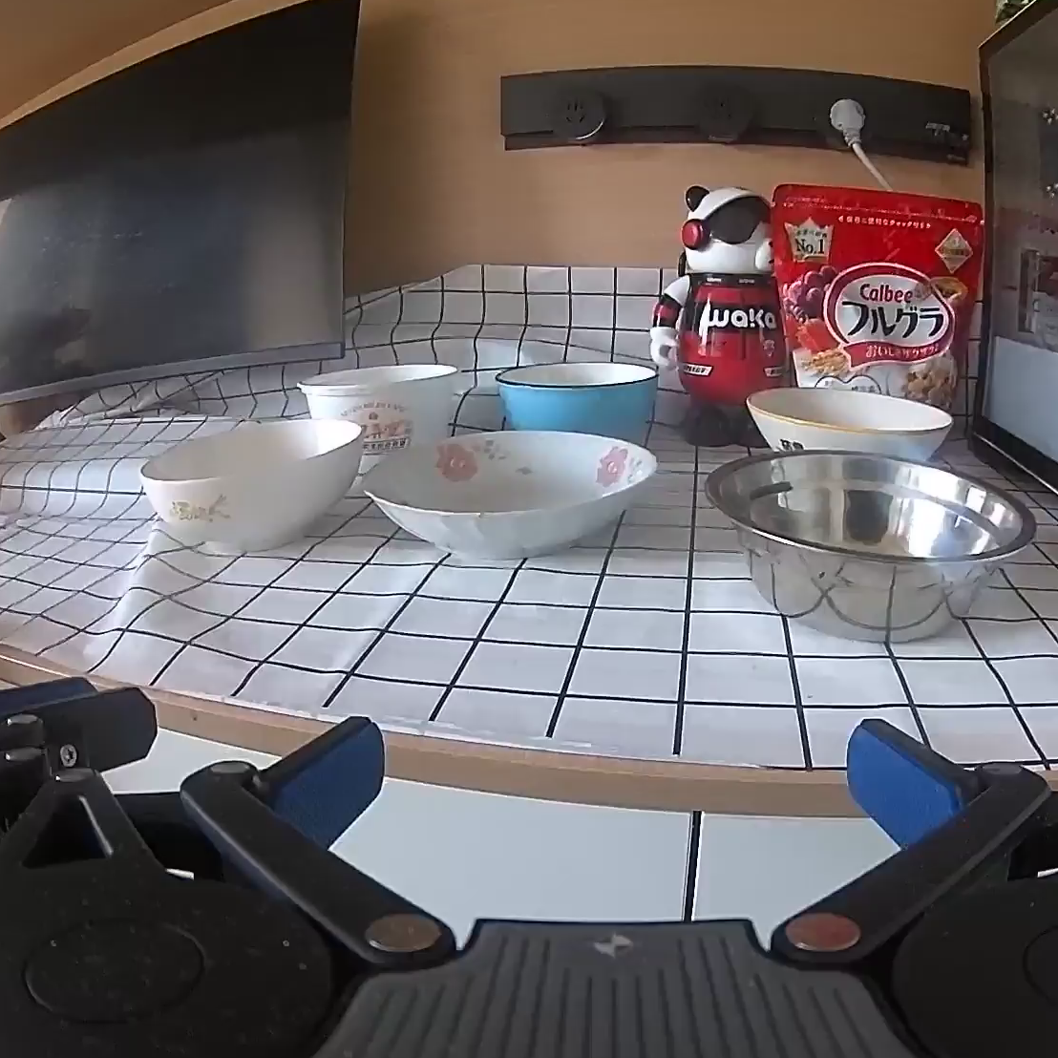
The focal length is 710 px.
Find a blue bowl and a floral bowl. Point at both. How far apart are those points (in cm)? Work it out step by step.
Blue bowl: pixel (576, 401), depth ≈ 55.6 cm
Floral bowl: pixel (509, 492), depth ≈ 51.9 cm
Offset across the image ≈ 8.9 cm
Depth offset = 55.6 − 51.9 = 3.7 cm
Total distance = √(offset across the image² + depth offset²) = √(8.9² + 3.7²) = 9.6 cm
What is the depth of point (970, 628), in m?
0.330
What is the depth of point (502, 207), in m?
0.717
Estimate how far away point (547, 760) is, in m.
0.252
